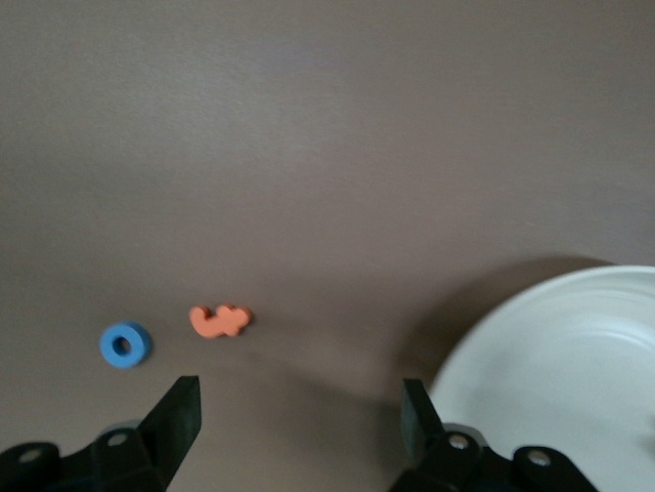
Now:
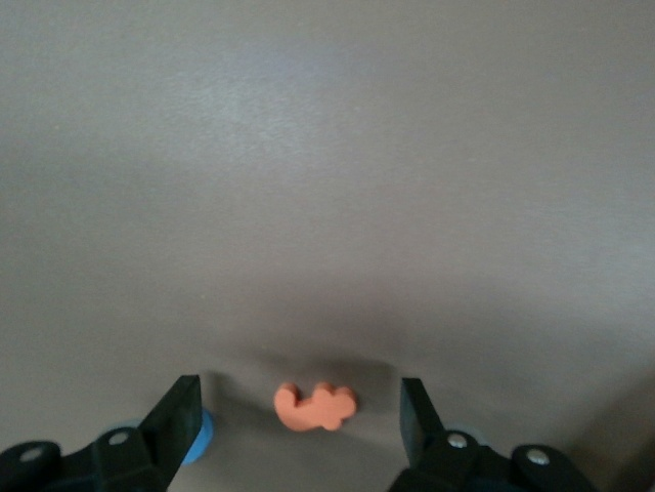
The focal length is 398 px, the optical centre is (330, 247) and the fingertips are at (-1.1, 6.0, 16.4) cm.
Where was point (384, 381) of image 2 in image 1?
[271, 301]
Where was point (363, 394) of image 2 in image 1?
[256, 311]
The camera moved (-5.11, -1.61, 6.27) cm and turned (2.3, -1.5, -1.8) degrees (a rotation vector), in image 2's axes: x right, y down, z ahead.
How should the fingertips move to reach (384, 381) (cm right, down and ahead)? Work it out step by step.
Same point in image 1: (271, 301)
Lens distortion: small
Corrected for the turn = (271, 301) rotated by (-2.3, 1.5, 1.8) degrees = (279, 315)
Shift in x = 279 - 384 = -105 px
Pixels from centre = 279 - 330 = -51 px
Depth = (focal length · move right - pixels from centre · move ahead) / shift = (398 · (-5.11) - (-51) · 6.27) / (-105) = (-2033.78 - (-319.77)) / (-105) = -1714.01 / (-105) = 16.3 cm
Right of the camera = (x - centre x) · depth / focal length = (384 - 330) · 16.3 / 398 = 2.2 cm
Down from the camera = (y - centre y) · depth / focal length = (381 - 247) · 16.3 / 398 = 5.5 cm
Offset = (right, down, depth) - fingertips = (2.2, 5.5, 16.3) - (-1.1, 6.0, 16.4) = (3.3, -0.5, -0.1) cm
Would the fingertips close on that exact spot? maybe
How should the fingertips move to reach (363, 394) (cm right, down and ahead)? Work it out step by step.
Same point in image 1: (256, 311)
Lens distortion: small
Corrected for the turn = (256, 311) rotated by (-2.3, 1.5, 1.8) degrees = (264, 325)
Shift in x = 264 - 363 = -99 px
Pixels from centre = 264 - 330 = -66 px
Depth = (focal length · move right - pixels from centre · move ahead) / shift = (398 · (-5.11) - (-66) · 6.27) / (-99) = (-2033.78 - (-413.82)) / (-99) = -1619.96 / (-99) = 16.4 cm
Right of the camera = (x - centre x) · depth / focal length = (363 - 330) · 16.4 / 398 = 1.4 cm
Down from the camera = (y - centre y) · depth / focal length = (394 - 247) · 16.4 / 398 = 6.1 cm
Offset = (right, down, depth) - fingertips = (1.4, 6.1, 16.4) - (-1.1, 6.0, 16.4) = (2.5, 0.1, 0.0) cm
Would the fingertips close on that exact spot? maybe
